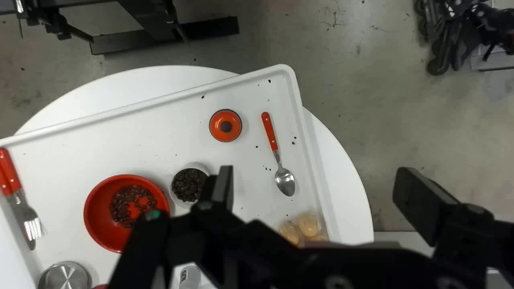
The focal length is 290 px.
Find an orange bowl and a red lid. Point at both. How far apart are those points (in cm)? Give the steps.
Orange bowl: at (96, 211), depth ≈ 60.2 cm
Red lid: at (226, 125), depth ≈ 60.7 cm
Gap across the image ≈ 31.8 cm
Depth gap = 60.7 - 60.2 = 0.5 cm
Distance = √(gap across the image² + depth gap²) = √(31.8² + 0.5²) = 31.8 cm
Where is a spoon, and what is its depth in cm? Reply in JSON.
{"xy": [284, 180], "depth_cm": 66.2}
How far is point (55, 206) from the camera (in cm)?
62.4
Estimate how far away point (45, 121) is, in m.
0.603
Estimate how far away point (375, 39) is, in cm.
151.6
